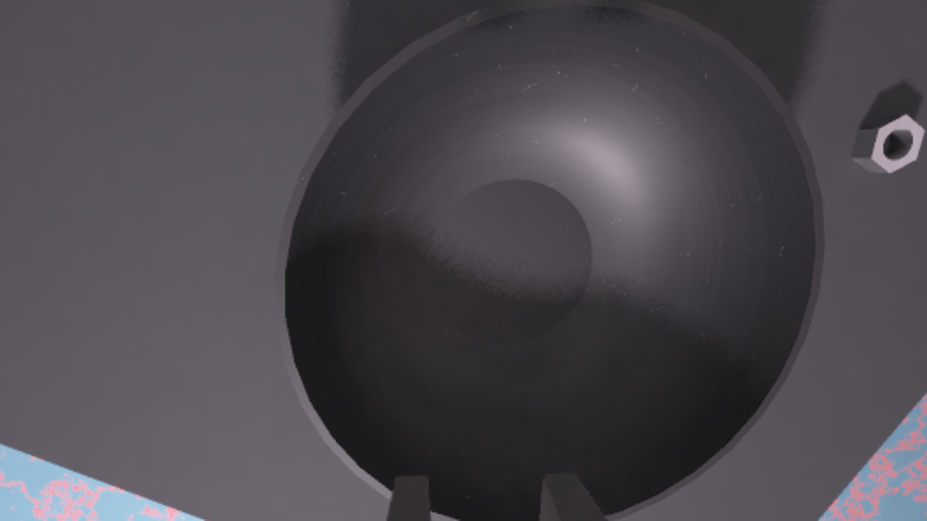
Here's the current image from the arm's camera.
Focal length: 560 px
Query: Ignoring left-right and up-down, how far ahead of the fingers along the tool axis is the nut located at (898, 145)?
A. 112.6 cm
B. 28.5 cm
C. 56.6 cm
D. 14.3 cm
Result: D. 14.3 cm
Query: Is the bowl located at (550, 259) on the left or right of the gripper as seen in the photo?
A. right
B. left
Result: A. right
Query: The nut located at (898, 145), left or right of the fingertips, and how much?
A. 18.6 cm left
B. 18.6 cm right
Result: B. 18.6 cm right
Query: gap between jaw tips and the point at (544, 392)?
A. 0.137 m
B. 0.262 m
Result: A. 0.137 m
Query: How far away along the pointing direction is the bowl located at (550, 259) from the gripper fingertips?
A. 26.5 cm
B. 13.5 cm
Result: B. 13.5 cm
